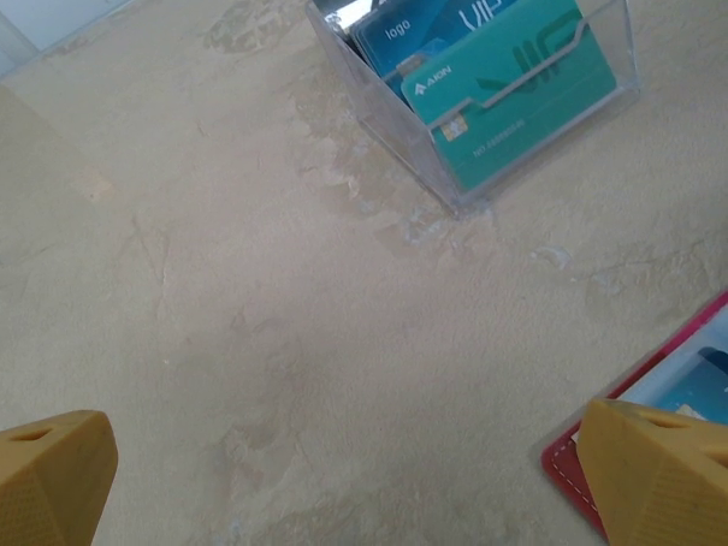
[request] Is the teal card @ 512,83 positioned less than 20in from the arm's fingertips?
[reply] Yes.
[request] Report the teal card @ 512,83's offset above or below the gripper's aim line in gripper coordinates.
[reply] Up: 1.9in.
